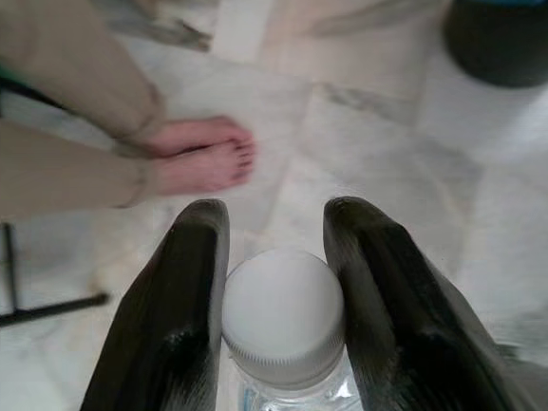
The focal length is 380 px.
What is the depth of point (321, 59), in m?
0.778
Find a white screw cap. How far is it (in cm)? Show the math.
Position in the image: (283, 316)
Edge pixels: (283, 249), (283, 387)
Size in the image = 387 − 249 = 138 px
True size ≈ 2.9 cm
Depth = focal length × true size / size in the image = 380 × 2.9 / 138 = 8.0 cm
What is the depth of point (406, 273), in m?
0.063
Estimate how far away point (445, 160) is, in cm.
68.1
